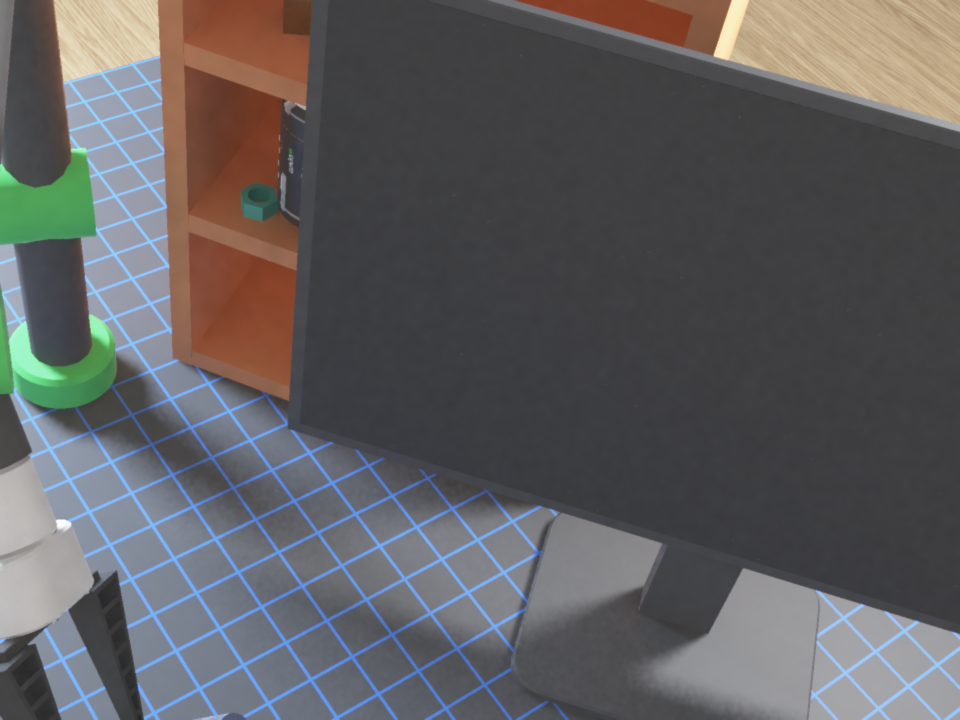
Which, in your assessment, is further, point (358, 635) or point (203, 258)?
point (203, 258)

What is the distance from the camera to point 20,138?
901mm

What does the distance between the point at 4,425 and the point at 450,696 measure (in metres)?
0.407

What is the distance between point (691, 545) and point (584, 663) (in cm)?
12.9

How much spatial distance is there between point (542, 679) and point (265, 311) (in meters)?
0.402

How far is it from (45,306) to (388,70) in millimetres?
425

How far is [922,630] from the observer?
1049 mm

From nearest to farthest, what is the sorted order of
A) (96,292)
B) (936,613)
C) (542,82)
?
(542,82)
(936,613)
(96,292)

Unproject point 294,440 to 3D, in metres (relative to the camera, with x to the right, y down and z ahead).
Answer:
(-0.151, 0.065, 1.084)

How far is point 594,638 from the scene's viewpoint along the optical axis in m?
0.990

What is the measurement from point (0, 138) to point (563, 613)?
0.527 m

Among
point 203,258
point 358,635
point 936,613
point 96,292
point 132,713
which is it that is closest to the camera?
point 132,713

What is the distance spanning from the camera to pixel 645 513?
908 mm

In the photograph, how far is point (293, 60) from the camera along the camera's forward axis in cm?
88.5

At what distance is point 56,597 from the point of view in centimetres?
69.2

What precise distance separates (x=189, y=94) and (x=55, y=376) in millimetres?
270

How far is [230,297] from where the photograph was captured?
3.785 ft

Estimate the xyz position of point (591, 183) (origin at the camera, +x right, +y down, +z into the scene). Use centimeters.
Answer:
(6.0, -9.5, 72.1)

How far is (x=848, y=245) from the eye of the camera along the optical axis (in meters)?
0.705

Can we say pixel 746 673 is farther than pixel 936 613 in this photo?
Yes

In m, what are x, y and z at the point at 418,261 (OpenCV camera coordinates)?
(-0.037, -0.059, 0.796)

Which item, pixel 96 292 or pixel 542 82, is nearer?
pixel 542 82

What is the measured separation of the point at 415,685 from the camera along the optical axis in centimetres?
95.5
